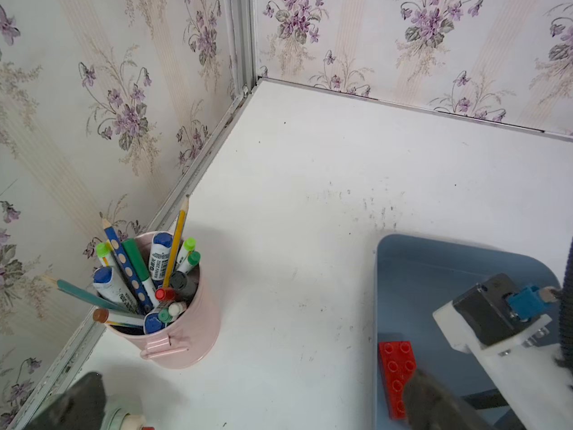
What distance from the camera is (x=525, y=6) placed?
0.48 m

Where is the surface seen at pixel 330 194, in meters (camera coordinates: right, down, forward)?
(0.063, -0.028, 0.466)

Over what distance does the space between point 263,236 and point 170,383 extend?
197 mm

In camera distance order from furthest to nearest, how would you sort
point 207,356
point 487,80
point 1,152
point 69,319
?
point 487,80, point 69,319, point 207,356, point 1,152

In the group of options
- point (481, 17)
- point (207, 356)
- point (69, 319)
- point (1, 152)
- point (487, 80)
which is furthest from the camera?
point (487, 80)

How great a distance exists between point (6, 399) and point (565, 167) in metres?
0.81

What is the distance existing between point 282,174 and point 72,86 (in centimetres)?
29.6

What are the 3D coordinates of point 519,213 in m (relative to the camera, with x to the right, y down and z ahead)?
(0.320, -0.002, 0.457)

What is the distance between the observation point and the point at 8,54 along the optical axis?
24.1 cm

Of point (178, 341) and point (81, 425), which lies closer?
point (81, 425)

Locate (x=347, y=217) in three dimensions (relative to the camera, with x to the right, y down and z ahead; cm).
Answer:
(8.4, 0.2, 44.4)

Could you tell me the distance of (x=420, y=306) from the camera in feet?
1.22

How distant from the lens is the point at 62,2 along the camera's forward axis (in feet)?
0.90

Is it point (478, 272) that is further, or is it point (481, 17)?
point (481, 17)

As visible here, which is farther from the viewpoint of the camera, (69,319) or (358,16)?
(358,16)

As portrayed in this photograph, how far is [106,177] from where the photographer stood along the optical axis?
37.9 centimetres

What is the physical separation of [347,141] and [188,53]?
0.975ft

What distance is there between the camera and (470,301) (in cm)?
21.3

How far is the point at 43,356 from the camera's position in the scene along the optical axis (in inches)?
13.55

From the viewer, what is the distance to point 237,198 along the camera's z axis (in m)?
0.46

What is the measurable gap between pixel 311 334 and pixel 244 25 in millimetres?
541

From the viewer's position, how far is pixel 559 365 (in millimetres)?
199

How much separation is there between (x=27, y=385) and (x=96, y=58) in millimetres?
367
